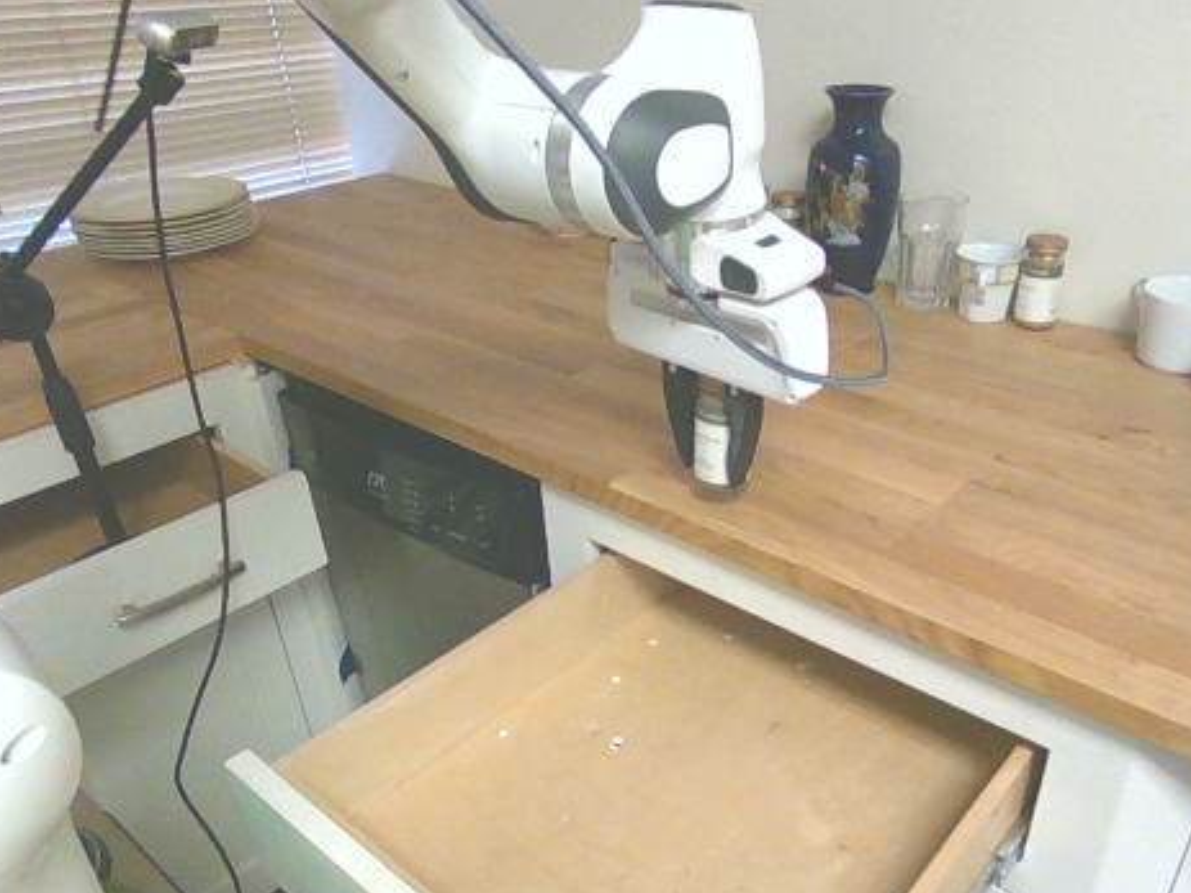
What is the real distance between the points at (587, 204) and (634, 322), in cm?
19.8
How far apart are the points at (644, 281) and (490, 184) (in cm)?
16.0
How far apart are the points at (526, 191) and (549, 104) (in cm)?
5.4
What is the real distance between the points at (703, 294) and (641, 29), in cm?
17.7
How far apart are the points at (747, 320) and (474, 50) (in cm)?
24.8
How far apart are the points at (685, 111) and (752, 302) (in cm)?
14.2
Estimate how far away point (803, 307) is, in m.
0.69
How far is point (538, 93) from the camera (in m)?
0.61
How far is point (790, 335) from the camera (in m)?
0.69
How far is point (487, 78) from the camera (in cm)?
62.6
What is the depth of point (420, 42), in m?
0.57
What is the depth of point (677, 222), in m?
0.62
